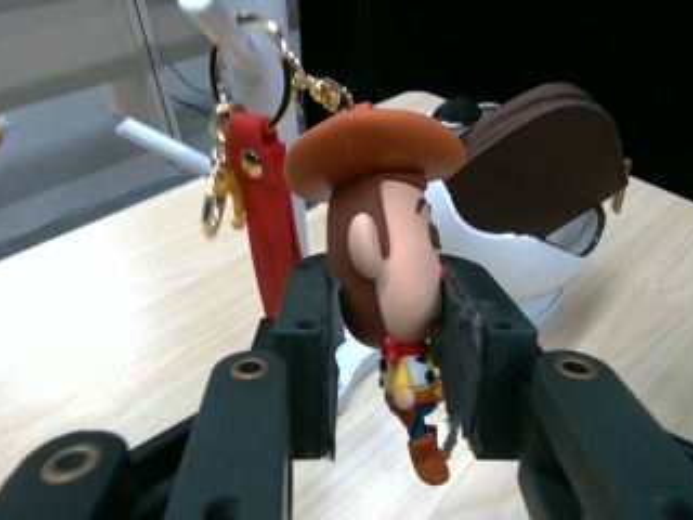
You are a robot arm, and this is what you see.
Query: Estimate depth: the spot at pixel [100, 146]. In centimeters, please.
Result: 188.0 centimeters.
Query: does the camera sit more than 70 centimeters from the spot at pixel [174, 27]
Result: Yes.
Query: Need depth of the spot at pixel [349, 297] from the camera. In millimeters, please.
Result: 94 millimeters.
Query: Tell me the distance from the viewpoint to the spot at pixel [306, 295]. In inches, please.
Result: 3.4 inches.
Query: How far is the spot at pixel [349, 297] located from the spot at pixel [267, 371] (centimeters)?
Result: 3.0 centimeters.
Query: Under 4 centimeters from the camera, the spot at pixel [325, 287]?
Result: No.
